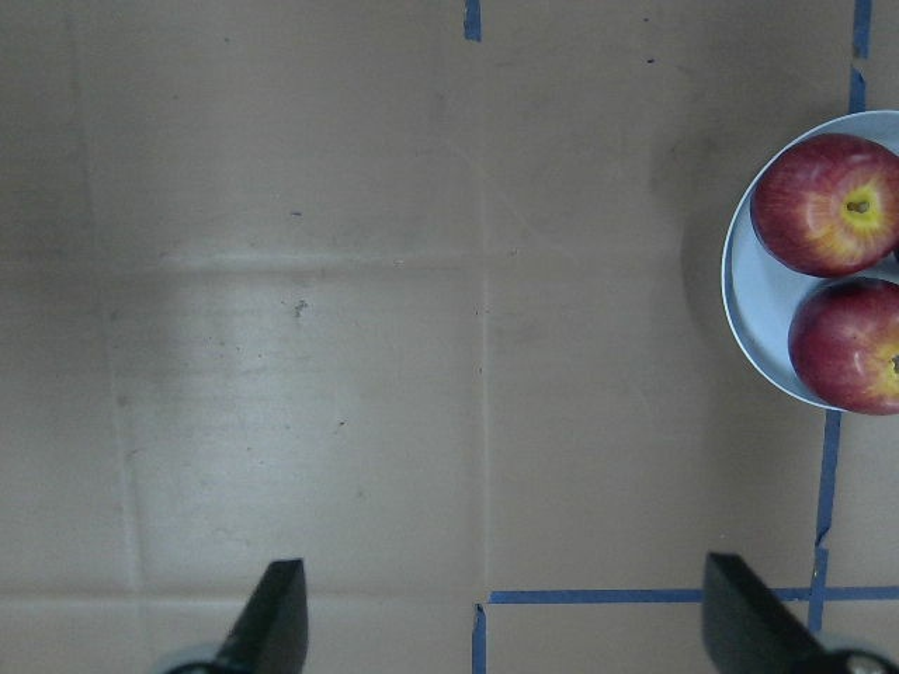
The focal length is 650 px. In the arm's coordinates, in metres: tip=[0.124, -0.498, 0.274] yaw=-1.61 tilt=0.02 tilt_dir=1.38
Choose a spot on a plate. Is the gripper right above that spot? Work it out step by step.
Plate: pixel (746, 308)
Spot straight below the gripper: (481, 385)
Offset right in the picture ≈ 0.165 m
Offset up in the picture ≈ 0.048 m
Picture right, in the arm's axes = (cos(yaw), sin(yaw)) = (cos(-1.61), sin(-1.61)) = (-0.039, -0.999)
Picture up, in the arm's axes = (-sin(yaw), cos(yaw)) = (0.999, -0.039)
Move = offset right * picture right + offset up * picture up = 0.165 * (-0.039, -0.999) + 0.048 * (0.999, -0.039) = (0.042, -0.167) m
New position = tip + move = (0.124, -0.498) + (0.042, -0.167) = (0.166, -0.665) m
Distance to move = sqrt(0.042^2 + (-0.167)^2) = 0.172 m
Lined up (within 0.02 m)? 0.172 >= 0.02, so no
